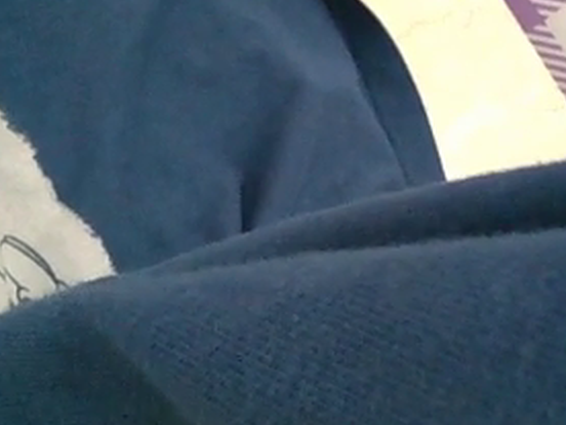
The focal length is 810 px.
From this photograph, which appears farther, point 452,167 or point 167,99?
point 452,167

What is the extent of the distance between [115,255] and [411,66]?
0.853 feet

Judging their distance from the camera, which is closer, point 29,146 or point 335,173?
point 29,146

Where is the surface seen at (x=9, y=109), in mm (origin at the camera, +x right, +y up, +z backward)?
(-102, 38, -304)

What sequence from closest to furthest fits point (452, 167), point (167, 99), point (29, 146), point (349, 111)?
point (29, 146), point (167, 99), point (349, 111), point (452, 167)

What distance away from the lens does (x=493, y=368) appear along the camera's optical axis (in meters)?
0.062

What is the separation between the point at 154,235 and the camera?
0.316 m

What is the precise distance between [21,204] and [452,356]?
0.250 m

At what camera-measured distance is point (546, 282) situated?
0.066m

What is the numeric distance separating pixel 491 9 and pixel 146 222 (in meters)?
0.376

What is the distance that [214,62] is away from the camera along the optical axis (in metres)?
0.377

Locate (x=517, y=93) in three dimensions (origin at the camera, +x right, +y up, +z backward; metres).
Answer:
(0.166, 0.084, -0.559)

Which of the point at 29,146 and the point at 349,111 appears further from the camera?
the point at 349,111

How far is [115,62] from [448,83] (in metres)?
0.243

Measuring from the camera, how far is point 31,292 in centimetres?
27.9

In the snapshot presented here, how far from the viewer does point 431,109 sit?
489 millimetres

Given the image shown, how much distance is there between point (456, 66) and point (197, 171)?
0.824 ft

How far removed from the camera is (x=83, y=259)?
0.295m

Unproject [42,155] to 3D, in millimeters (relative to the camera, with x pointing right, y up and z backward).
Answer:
(-90, 22, -304)

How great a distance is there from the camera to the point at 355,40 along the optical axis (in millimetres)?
444

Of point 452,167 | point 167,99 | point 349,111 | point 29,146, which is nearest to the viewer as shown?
point 29,146

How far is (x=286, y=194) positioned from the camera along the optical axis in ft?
1.152
